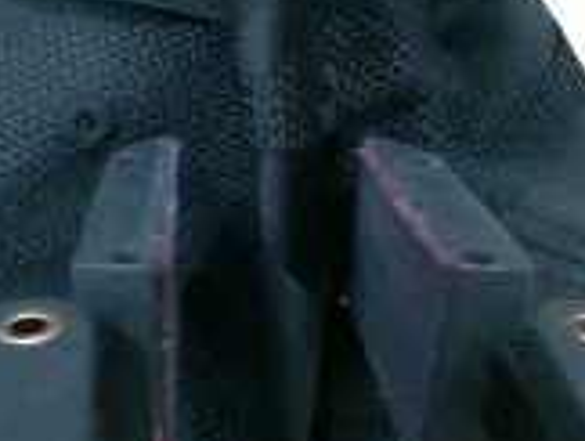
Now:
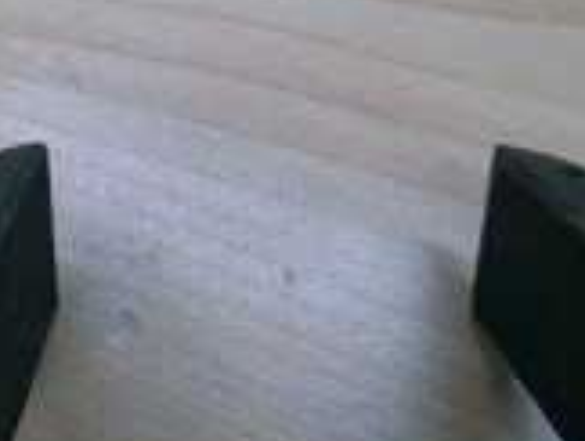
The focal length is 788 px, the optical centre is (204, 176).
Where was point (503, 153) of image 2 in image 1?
on the gripper
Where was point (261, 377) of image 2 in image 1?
out of view
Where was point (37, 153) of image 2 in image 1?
on the gripper
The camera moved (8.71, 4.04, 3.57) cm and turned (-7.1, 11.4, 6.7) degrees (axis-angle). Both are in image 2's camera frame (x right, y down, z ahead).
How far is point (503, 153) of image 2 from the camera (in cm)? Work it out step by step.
Match in image 1: it moves with the camera, so can't triangulate
Depth ≈ 9.4 cm
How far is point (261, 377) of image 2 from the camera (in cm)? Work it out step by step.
Match in image 1: out of view, so can't triangulate
Depth ≈ 11.0 cm
